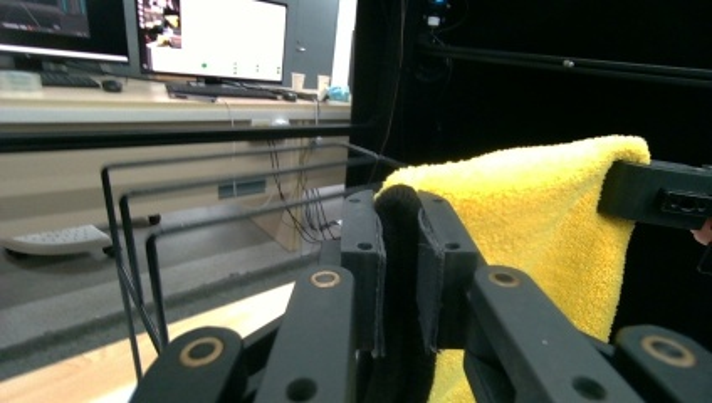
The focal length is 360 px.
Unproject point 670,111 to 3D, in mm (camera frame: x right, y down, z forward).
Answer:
(822, -232, 938)

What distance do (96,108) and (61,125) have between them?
10.1 cm

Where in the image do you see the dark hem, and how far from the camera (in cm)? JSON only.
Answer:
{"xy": [402, 252], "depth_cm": 9.1}

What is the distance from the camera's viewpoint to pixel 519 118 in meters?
1.226

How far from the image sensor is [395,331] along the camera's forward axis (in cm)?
8.9

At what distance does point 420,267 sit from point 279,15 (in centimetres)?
181.0

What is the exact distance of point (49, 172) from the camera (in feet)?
3.564

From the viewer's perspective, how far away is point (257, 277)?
1568 mm

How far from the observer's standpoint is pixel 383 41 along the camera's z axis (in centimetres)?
138.2

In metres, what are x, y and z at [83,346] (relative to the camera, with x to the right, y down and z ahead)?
(-0.857, 0.461, 1.137)

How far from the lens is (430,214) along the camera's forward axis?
90 millimetres

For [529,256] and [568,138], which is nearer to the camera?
[529,256]

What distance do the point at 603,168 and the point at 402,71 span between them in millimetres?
1336

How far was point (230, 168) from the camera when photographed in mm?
1462

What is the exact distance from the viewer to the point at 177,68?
1493mm

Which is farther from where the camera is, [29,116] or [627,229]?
[29,116]

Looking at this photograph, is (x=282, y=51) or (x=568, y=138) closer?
(x=568, y=138)

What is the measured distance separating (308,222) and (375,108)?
2.281 feet
